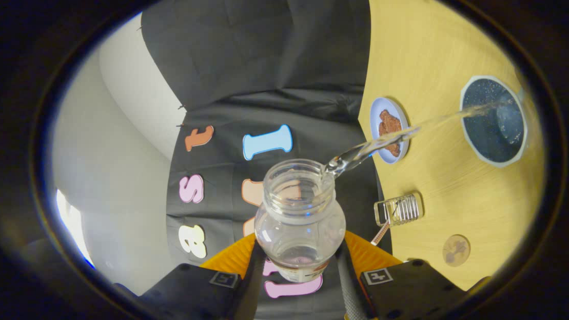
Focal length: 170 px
Prompt: Find the distance between the spot at (204, 97) and the camera. No need to be exact.
Response: 120 cm

Prompt: I need the actual distance from the spot at (180, 105) to the spot at (301, 230), not the on-screen one. No need to be exact.
Response: 166 cm

Prompt: Please compute the straight-line distance between the spot at (286, 118) and the spot at (291, 126). No need to be exact.
Response: 8 cm

Prompt: Estimate depth: the spot at (286, 118). No need to be exact.
Response: 97 cm

Prompt: Which is the far one, the spot at (342, 69) or the spot at (180, 105)?
Response: The spot at (180, 105)

